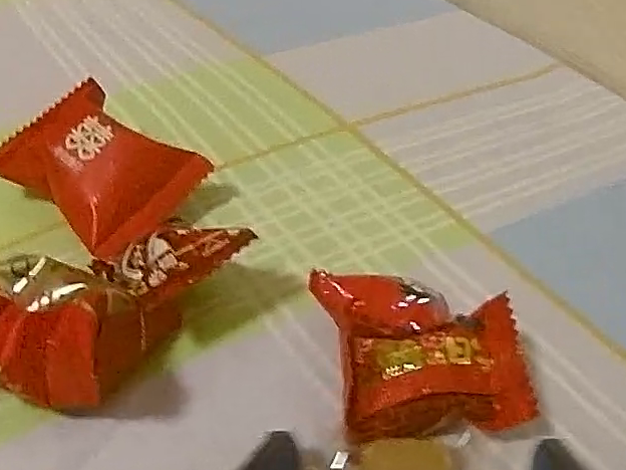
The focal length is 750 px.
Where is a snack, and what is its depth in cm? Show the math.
Pixel: (424, 367)
Edges: (341, 356), (518, 342)
Apparent size = √((518 − 341)² + (356 − 342)²) = 178 px
True size ≈ 4.3 cm
Depth = focal length × true size / apparent size = 750 × 4.3 / 178 = 18.1 cm
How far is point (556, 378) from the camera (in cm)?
19.8
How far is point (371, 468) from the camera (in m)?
0.161
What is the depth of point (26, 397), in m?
0.167
